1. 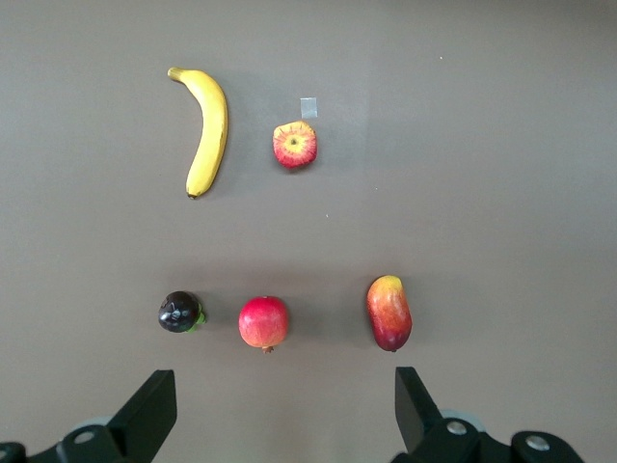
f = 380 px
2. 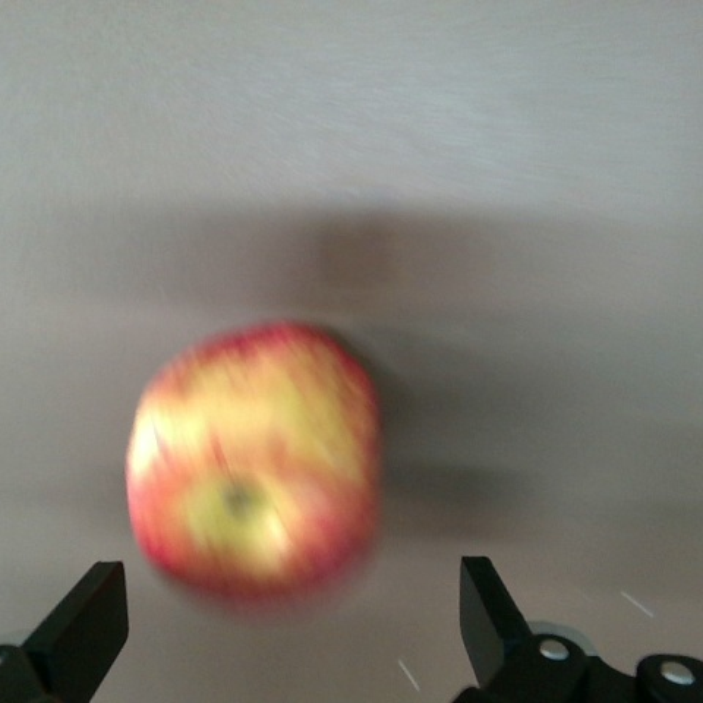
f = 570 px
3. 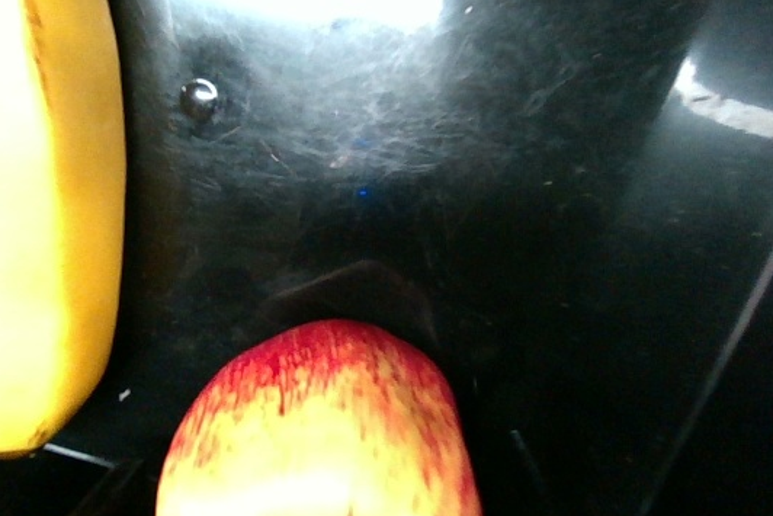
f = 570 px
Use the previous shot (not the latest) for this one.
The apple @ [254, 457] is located 0.052 m from the end effector's fingertips.
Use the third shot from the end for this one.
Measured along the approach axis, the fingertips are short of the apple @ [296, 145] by 0.373 m.
